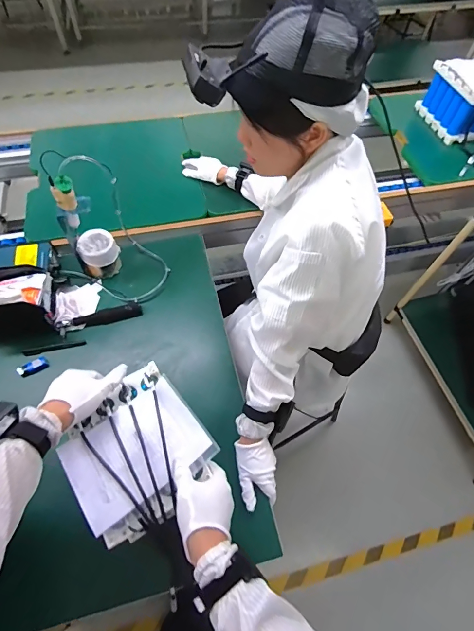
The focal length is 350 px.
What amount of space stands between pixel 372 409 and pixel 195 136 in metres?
1.477

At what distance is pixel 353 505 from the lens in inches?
63.18

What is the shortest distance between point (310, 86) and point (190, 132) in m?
0.908

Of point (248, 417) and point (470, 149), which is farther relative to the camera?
point (470, 149)

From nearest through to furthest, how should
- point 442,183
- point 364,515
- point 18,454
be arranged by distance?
point 18,454, point 442,183, point 364,515

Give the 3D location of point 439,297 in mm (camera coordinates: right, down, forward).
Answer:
(974, -88, 1668)

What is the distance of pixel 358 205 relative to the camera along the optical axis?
56.4 centimetres

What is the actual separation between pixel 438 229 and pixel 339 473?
131.9 centimetres

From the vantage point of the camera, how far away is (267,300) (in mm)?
607

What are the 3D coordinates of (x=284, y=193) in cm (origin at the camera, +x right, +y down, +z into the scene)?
(8.4, -21.5, 61.2)

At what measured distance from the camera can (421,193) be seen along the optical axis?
1132mm

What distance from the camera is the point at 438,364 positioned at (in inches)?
66.12

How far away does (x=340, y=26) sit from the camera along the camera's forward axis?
44.8cm

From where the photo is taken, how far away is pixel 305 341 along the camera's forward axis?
0.660 meters

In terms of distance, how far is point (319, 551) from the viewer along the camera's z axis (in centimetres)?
156.6

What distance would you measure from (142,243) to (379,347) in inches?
51.94

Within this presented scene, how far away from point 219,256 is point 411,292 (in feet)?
2.890

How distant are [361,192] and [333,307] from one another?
0.201 m

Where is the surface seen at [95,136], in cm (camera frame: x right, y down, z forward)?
(-48.7, -61.4, 119.1)

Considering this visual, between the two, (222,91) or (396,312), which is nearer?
(222,91)

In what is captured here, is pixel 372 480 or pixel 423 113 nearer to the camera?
pixel 423 113

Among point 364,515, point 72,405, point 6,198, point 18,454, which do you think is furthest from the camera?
point 364,515

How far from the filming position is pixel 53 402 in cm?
52.9
